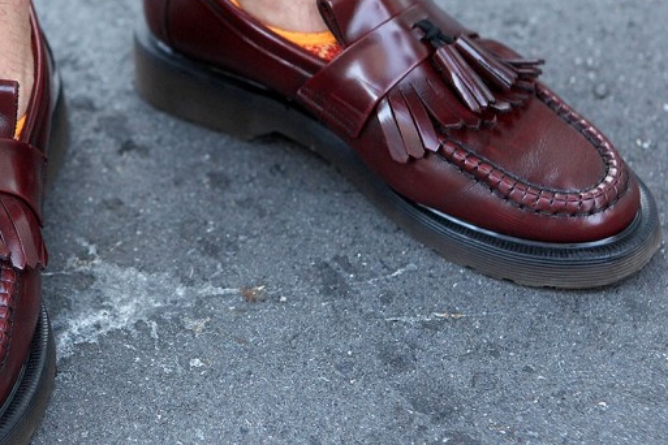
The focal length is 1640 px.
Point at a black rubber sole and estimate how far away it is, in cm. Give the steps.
Location: (417, 220)
Opposite edges: (136, 68), (620, 279)
Size in pixels = √((620 - 136)² + (279 - 68)²) = 528 px
Real size ≈ 28.0 cm
Distance from the camera = focal length × real size / size in pixels = 1640 × 28.0 / 528 = 87.0 cm
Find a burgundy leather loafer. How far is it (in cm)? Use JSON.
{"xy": [405, 120], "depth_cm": 82.3}
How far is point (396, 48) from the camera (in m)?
0.83
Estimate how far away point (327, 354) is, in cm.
81.1
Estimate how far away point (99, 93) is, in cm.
98.0
